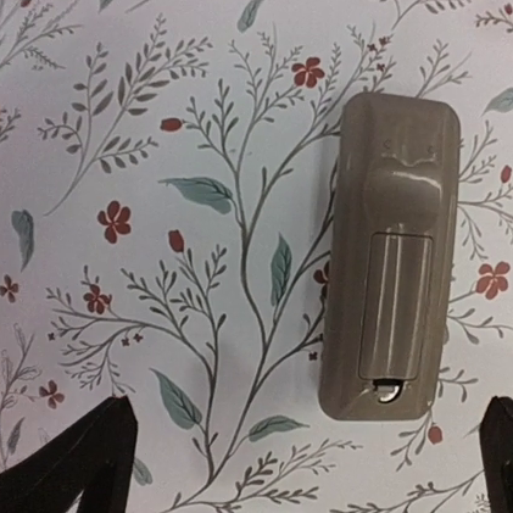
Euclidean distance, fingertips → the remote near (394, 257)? My estimate: 0.073 metres.
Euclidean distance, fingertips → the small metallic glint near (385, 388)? My estimate: 0.065 metres.
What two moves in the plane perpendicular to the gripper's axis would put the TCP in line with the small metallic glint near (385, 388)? The gripper should go 0.030 metres right and 0.036 metres down.
